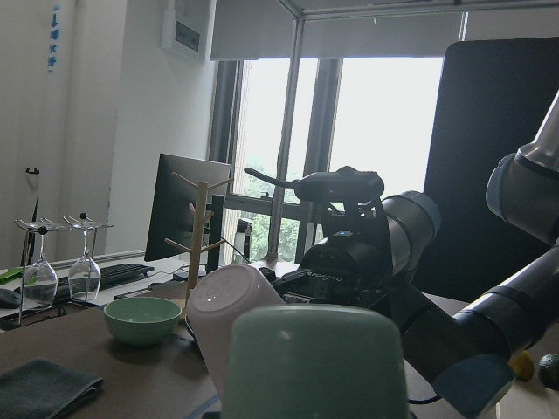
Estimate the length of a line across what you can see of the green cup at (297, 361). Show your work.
Real size ≈ 5.1 cm
Opposite edges: (229, 361), (403, 361)
Size in the image = 403 − 229 = 174 px
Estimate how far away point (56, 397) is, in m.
0.51
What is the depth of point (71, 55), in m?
2.38
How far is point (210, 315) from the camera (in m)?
0.28
